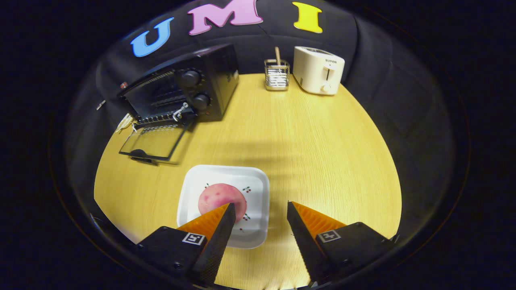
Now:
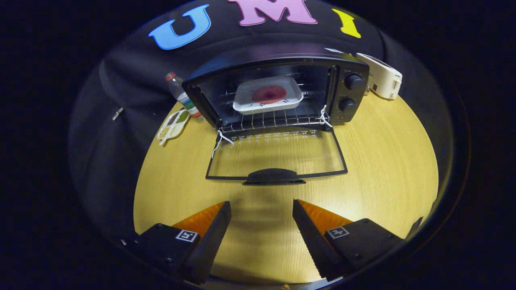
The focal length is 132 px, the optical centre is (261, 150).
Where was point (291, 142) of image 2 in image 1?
[168, 135]
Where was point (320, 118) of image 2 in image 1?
[179, 114]
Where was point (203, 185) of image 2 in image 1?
[125, 161]
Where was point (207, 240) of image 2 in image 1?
on the gripper
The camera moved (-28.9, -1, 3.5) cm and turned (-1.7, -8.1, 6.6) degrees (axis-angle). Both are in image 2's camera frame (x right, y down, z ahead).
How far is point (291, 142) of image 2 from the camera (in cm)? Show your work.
Same point in image 1: (168, 135)
Lens distortion: too large to triangulate
Depth ≈ 30.1 cm
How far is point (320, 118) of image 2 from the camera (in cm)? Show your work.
Same point in image 1: (179, 114)
Lens distortion: too large to triangulate
Depth ≈ 24.7 cm
